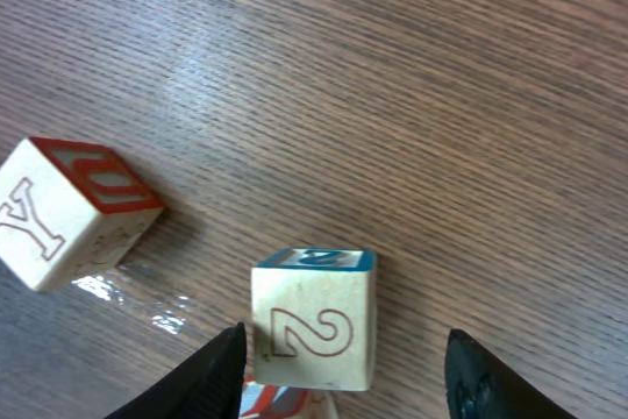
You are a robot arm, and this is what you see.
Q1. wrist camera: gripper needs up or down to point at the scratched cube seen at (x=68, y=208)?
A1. up

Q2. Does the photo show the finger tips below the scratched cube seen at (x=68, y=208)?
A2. yes

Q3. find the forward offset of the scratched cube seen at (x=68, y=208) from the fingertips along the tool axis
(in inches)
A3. 0.6 inches

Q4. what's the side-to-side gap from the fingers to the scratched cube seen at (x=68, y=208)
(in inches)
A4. left by 2.8 inches

